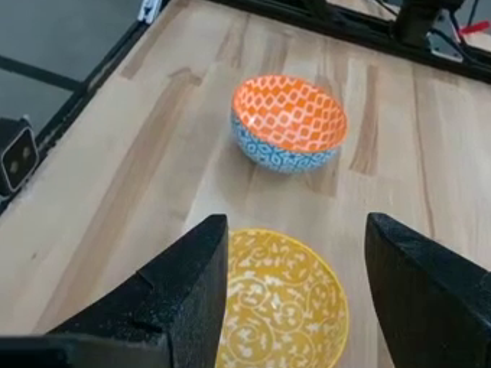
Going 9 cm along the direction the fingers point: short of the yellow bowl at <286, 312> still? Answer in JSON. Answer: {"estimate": true}
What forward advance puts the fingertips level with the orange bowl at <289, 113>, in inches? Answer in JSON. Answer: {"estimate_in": 16.5}
